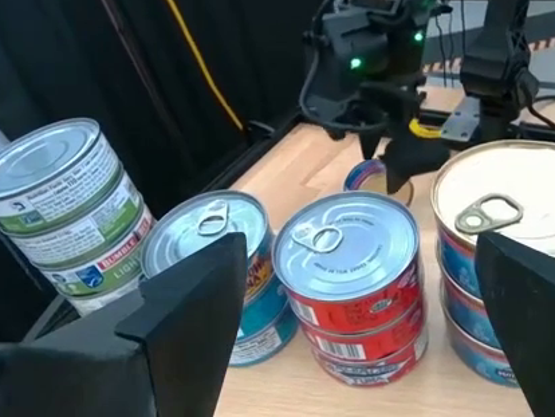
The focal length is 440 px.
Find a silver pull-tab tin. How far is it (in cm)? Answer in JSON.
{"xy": [477, 220], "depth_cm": 20.7}
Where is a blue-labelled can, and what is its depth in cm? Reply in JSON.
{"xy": [224, 211], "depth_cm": 30.3}
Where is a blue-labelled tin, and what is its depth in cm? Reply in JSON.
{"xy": [256, 347], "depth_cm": 30.0}
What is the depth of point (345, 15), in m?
0.38
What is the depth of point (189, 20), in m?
1.78
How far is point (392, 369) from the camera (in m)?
0.27
